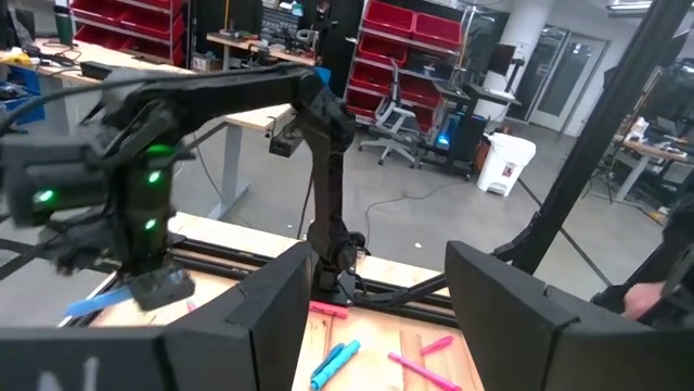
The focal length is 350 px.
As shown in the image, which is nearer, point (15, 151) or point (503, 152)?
point (15, 151)

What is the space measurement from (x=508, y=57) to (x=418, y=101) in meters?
1.066

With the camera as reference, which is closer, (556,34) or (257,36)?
(257,36)

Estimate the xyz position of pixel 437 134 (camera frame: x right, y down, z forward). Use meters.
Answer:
(1.044, -0.770, 4.188)

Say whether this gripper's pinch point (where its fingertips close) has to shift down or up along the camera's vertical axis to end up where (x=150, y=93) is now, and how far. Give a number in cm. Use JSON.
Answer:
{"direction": "up", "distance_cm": 11.3}

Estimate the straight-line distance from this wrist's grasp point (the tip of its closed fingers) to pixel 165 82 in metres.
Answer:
0.310

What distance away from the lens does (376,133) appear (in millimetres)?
4341

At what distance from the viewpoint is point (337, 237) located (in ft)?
2.151

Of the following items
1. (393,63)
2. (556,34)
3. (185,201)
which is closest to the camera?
(185,201)

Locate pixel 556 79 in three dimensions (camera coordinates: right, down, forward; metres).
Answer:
(2.845, -1.633, 4.788)

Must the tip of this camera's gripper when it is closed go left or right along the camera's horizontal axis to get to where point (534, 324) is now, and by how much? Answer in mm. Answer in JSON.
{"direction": "right", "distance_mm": 24}

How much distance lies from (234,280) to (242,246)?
0.368ft

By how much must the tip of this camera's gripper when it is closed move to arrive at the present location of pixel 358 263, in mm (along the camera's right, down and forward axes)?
(10, 138, 748)

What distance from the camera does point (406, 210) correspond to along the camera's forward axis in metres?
3.079

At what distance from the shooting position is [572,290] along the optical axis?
2.588 m

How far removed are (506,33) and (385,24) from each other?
1.538 meters

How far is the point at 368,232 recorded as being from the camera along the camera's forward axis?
2.621 m

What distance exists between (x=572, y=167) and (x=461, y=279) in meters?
0.591

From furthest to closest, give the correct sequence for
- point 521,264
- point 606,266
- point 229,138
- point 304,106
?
point 606,266 > point 229,138 > point 521,264 > point 304,106

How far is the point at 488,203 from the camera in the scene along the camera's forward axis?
12.007 feet

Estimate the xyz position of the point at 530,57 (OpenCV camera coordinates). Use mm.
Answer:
(2342, -1833, 4511)

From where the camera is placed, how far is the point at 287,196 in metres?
2.783

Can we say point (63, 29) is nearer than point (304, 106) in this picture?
No

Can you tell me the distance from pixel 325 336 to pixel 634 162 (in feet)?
18.544

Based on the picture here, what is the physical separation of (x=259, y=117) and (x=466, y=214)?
219.8 centimetres

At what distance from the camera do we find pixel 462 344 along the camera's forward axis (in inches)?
27.92

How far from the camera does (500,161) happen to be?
3707 millimetres
